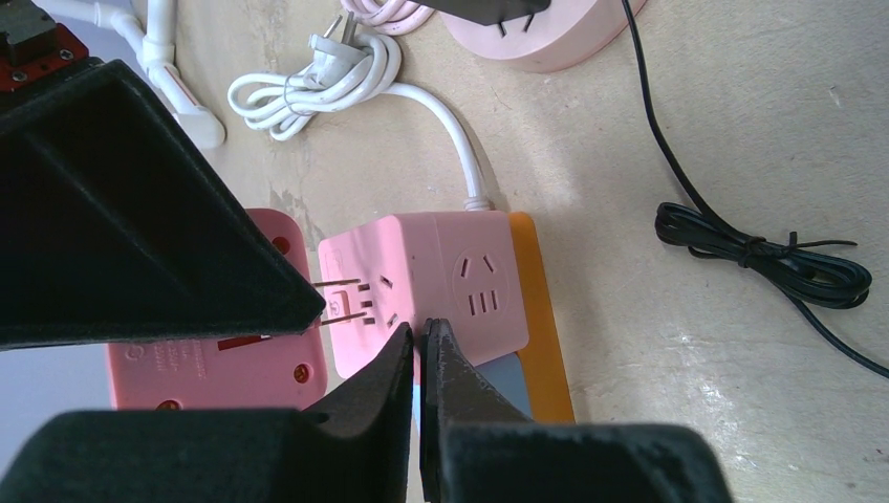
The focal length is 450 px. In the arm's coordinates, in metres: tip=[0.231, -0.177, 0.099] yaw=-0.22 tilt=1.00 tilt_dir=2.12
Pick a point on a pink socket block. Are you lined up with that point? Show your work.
Pink socket block: at (251, 371)
Where the gripper would land, going straight down: (486, 311)
Error right in the image ≈ -0.018 m
Error up in the image ≈ -0.006 m
Image right, in the arm's axes = (cos(yaw), sin(yaw)) = (cos(-0.22), sin(-0.22)) = (0.976, -0.218)
Image up, in the arm's axes = (-sin(yaw), cos(yaw)) = (0.218, 0.976)
Move = error right · image right + error up · image up = -0.018 · (0.976, -0.218) + (-0.006) · (0.218, 0.976) = (-0.019, -0.002) m
New position = tip + move = (0.231, -0.177) + (-0.019, -0.002) = (0.212, -0.179) m
Length of the move = √((-0.019)² + (-0.002)²) = 0.019 m
Lined up (within 0.02 m)? 0.019 < 0.02, so yes
